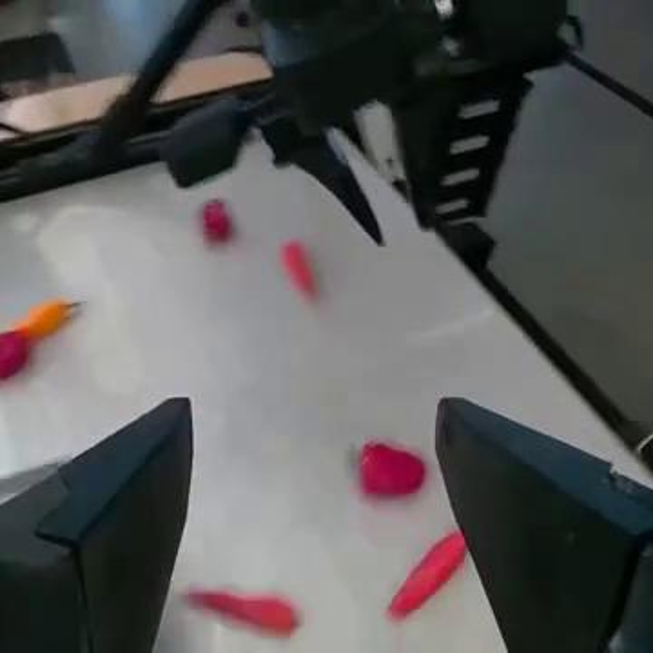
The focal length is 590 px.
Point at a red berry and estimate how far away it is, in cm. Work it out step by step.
Position in the image: (4, 350)
Opposite edges: (3, 332), (3, 378)
Size in pixels = 378 - 332 = 46 px
Real size: about 2.9 cm
Depth = focal length * real size / size in pixels = 590 * 2.9 / 46 = 37.2 cm
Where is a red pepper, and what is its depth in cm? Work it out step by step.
Position in the image: (263, 610)
Opposite edges: (210, 591), (299, 624)
Size in pixels = sqrt((299 - 210)^2 + (624 - 591)^2) = 95 px
Real size: about 4.6 cm
Depth = focal length * real size / size in pixels = 590 * 4.6 / 95 = 28.6 cm
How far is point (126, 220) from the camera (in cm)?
48.4
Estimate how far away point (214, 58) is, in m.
0.642
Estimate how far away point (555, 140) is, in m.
2.078
